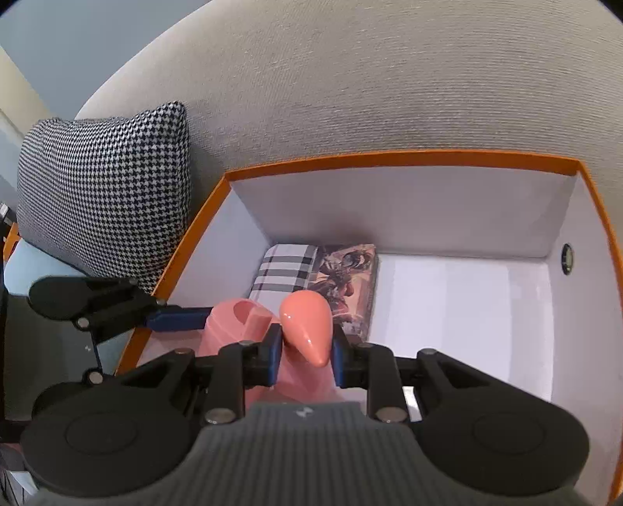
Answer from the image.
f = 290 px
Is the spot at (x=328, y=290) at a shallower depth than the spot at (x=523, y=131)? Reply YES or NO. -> NO.
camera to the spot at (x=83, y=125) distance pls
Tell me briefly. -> Estimated at 22.6cm.
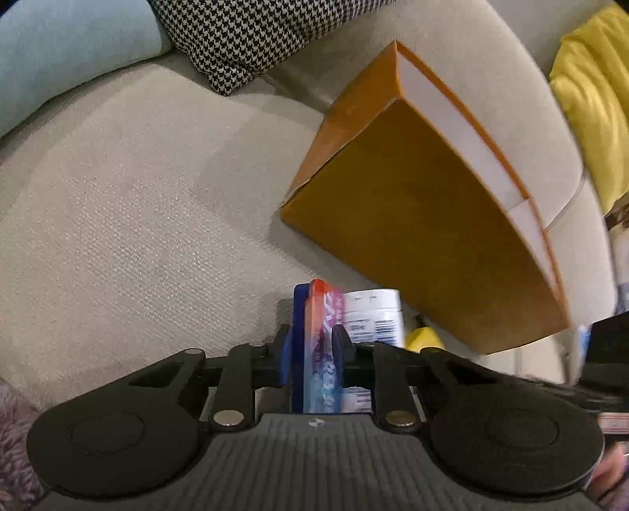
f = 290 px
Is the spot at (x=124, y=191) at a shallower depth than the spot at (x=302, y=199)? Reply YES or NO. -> YES.
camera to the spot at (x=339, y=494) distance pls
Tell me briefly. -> Estimated at 3.9cm.
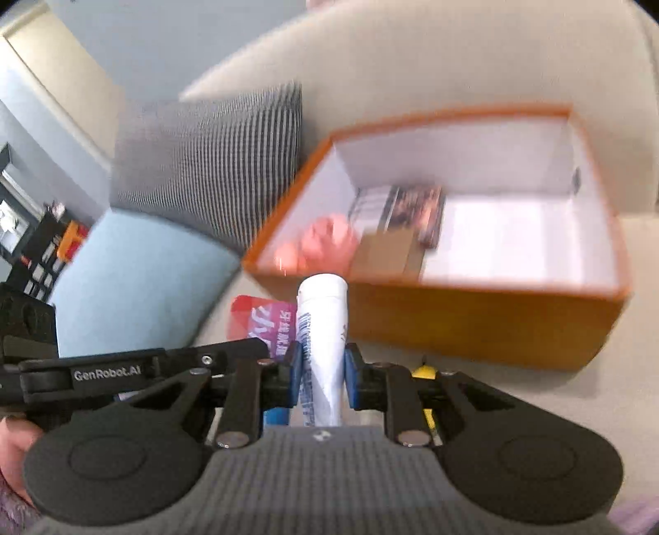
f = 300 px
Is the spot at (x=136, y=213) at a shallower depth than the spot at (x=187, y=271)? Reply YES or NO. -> NO.
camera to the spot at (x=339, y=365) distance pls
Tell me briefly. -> Estimated at 12.8cm.
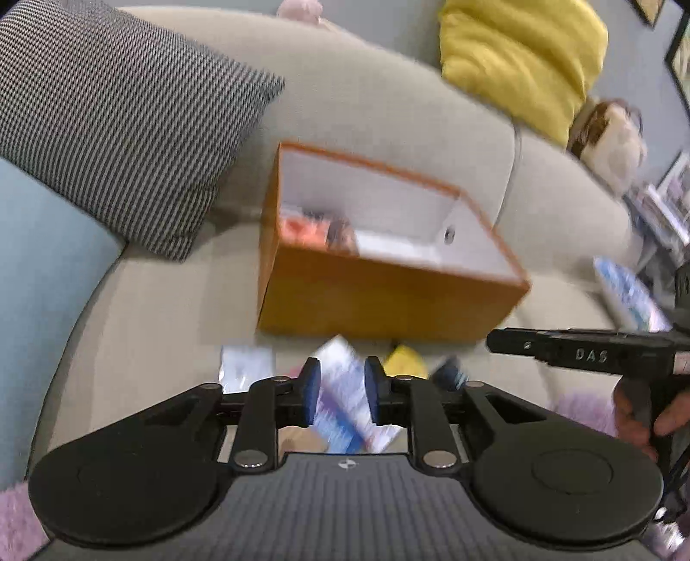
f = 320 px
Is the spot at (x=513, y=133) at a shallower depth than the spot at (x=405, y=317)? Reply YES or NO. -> NO.
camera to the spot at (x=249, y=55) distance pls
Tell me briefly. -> Estimated at 32.0cm.
